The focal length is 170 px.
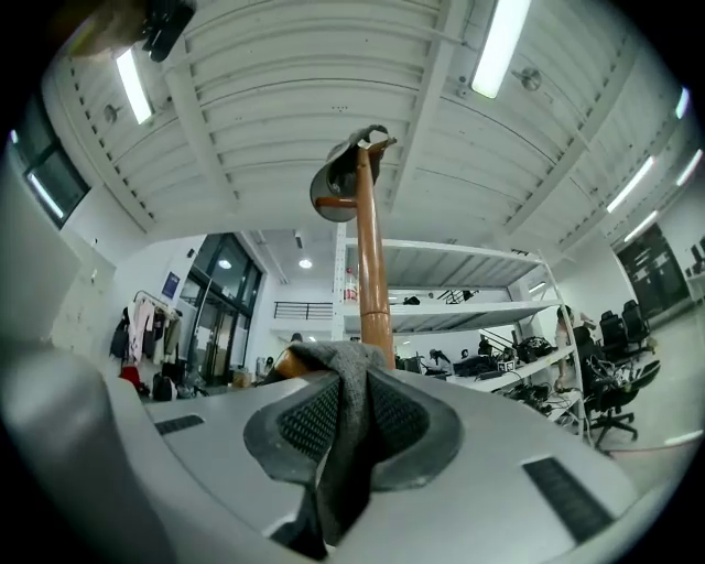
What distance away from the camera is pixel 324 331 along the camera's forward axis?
5223 millimetres

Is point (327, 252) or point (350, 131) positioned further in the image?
point (327, 252)

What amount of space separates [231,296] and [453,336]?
6.53 meters

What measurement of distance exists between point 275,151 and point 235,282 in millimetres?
4556

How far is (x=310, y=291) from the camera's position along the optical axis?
19.057 ft

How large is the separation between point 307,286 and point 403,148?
532.4 cm

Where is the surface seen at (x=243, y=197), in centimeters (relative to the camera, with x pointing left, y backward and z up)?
(135.6, -167.4, 104.2)

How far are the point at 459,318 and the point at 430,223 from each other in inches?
62.41

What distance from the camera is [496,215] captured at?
186.1 centimetres

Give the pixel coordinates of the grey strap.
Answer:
(350, 431)

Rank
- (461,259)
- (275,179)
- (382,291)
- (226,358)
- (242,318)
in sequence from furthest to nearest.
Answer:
(242,318), (226,358), (275,179), (461,259), (382,291)

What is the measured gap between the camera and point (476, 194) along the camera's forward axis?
64.15 inches

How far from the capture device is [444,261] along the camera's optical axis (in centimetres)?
111.6

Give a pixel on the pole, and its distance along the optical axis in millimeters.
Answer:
[372,275], 178 millimeters

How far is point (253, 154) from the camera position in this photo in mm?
1244

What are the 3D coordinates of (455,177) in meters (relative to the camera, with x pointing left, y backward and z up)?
(-1.110, -1.490, 1.163)

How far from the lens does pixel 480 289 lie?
5.049ft

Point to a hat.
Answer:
(337, 182)

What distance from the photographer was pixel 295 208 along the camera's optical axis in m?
1.78

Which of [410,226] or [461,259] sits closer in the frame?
[461,259]
